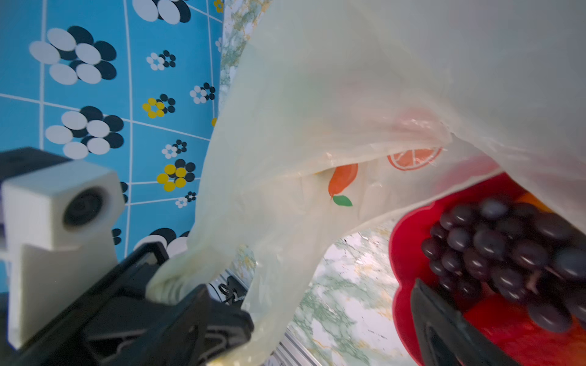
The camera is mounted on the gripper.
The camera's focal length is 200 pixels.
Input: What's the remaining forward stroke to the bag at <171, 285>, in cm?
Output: 2.3 cm
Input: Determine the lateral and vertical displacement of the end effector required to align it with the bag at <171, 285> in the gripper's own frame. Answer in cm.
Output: left: 8.4 cm, down: 2.4 cm
